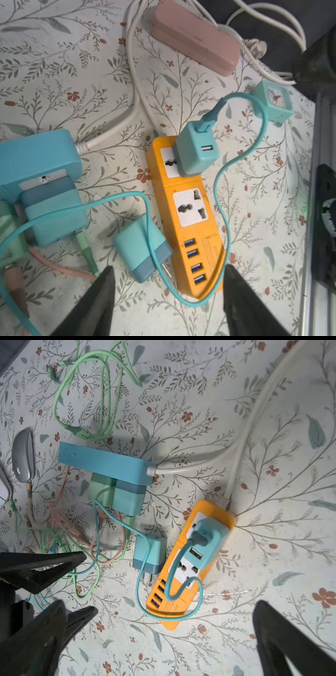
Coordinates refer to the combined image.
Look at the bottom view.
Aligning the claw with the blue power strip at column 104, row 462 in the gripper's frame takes 0.081 m to the left and 0.021 m up.
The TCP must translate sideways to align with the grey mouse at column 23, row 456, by 0.297 m to the left.
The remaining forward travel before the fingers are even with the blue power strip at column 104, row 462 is 0.193 m.
